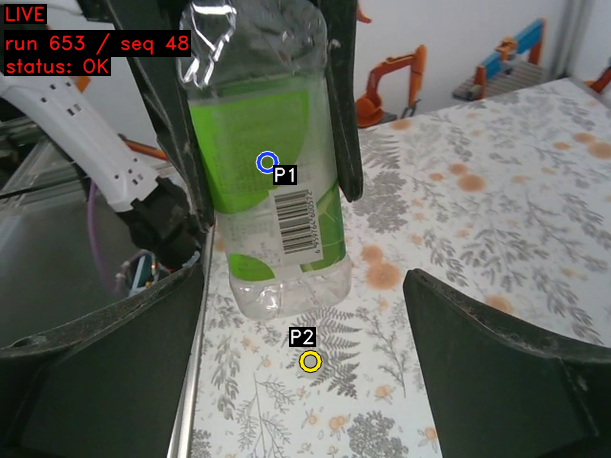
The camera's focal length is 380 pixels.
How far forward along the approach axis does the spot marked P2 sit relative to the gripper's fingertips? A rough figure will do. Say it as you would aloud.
nine centimetres
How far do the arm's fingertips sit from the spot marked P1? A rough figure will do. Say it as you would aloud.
five centimetres
